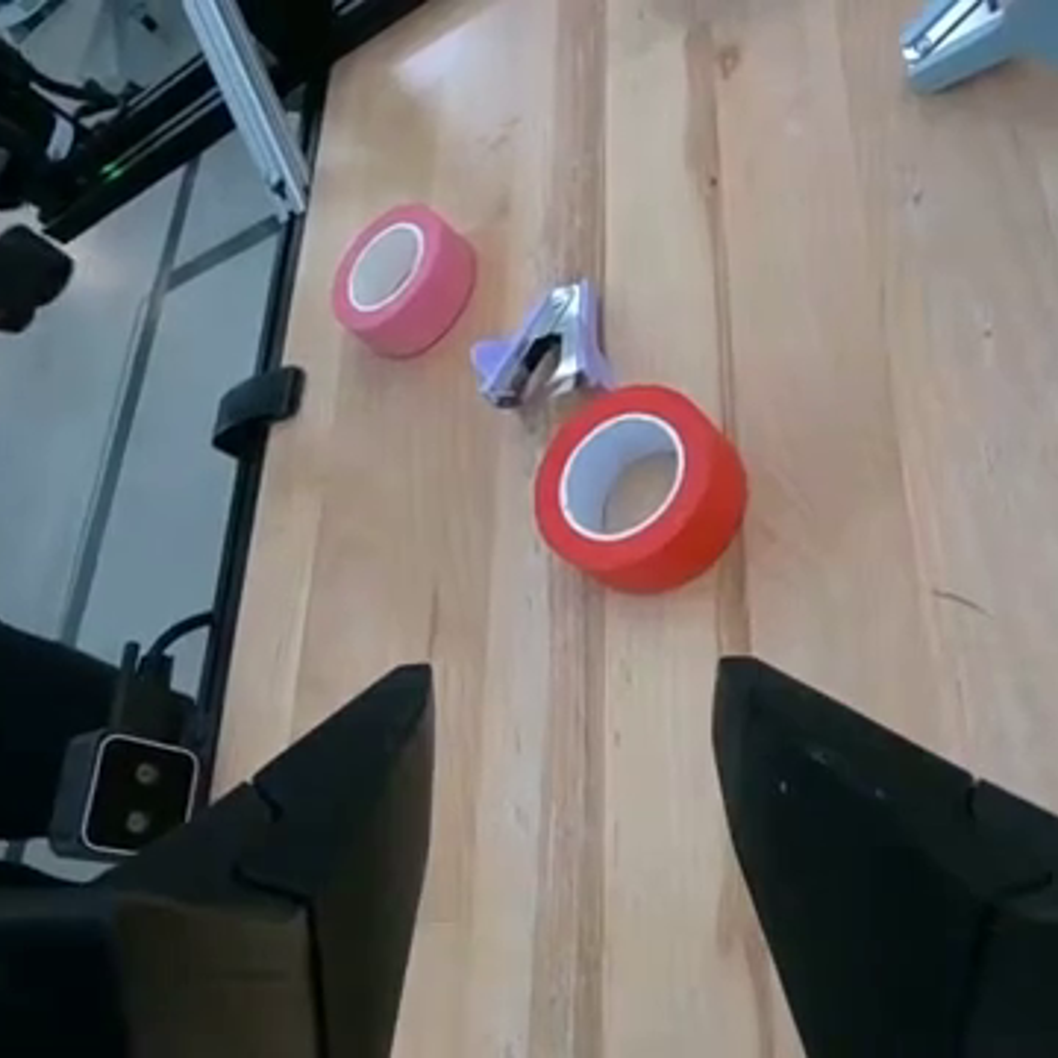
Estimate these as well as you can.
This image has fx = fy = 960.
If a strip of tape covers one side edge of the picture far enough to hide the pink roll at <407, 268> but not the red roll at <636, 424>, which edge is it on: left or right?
Left.
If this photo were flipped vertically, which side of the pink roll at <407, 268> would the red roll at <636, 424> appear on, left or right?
Right.
